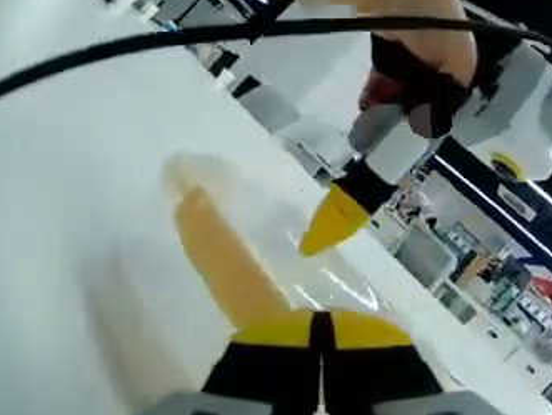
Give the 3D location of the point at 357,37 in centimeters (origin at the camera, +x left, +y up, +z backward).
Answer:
(-74.1, 158.2, -293.4)

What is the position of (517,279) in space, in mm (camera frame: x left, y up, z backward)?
(-3461, -1194, -4197)

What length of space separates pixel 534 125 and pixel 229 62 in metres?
4.032

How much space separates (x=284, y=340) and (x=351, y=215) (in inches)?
6.04

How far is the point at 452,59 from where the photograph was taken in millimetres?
162

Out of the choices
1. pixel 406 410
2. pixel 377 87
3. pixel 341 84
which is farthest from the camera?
pixel 341 84

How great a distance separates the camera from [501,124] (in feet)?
0.528

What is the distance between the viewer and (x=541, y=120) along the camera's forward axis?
6.00 inches

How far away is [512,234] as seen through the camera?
159.25 inches

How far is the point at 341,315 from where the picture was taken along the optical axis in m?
0.106

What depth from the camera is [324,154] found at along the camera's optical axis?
9.809ft

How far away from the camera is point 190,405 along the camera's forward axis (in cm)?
6.2

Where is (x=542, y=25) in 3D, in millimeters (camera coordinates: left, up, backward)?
(-2118, 1405, -1919)

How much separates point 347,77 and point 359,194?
3.192m

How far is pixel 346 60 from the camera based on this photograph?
2951 mm

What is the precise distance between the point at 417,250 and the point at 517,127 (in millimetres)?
2262

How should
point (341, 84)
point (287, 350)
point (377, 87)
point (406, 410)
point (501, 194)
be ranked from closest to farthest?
point (406, 410), point (287, 350), point (377, 87), point (341, 84), point (501, 194)

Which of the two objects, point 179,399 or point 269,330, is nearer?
point 179,399

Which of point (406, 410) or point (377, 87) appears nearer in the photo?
point (406, 410)

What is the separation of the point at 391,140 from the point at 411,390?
16.6cm

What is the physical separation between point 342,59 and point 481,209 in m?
3.019

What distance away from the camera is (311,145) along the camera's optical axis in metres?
3.248
